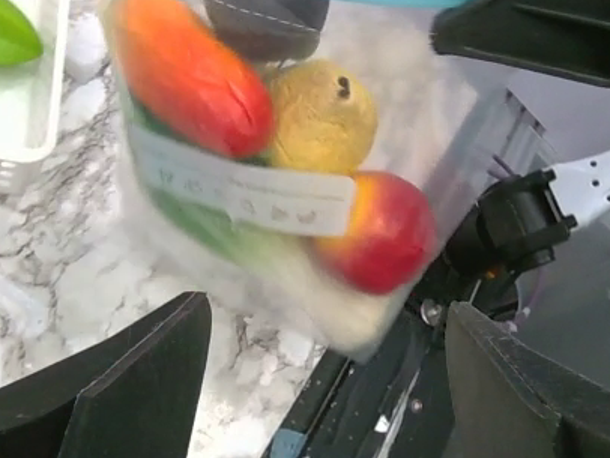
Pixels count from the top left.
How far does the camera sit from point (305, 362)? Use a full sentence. The camera is separated from point (305, 362) by 20.0 inches.
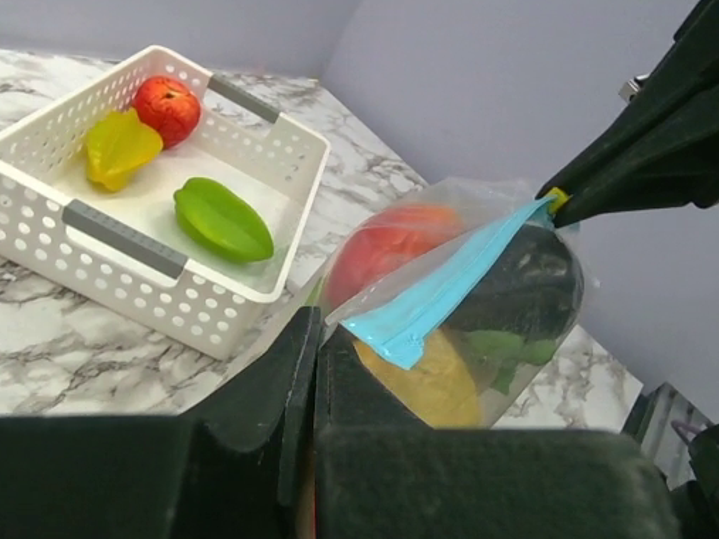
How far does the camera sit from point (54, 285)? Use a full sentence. The camera is separated from point (54, 285) by 15.2 inches.
